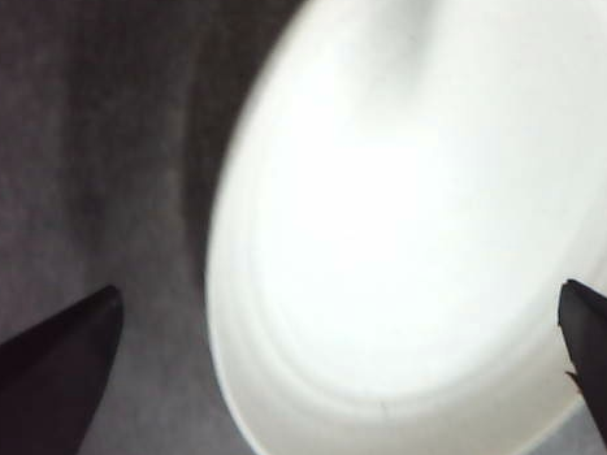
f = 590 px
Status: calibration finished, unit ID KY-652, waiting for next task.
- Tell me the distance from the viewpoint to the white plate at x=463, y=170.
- 200 millimeters
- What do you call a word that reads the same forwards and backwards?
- A palindrome
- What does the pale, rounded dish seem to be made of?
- It looks like smooth plastic or ceramic, but it's hard to tell which.
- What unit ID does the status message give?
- KY-652
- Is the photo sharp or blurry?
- Rather blurry
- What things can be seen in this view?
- A white dish, two dark gripper fingers, a dark grey surface
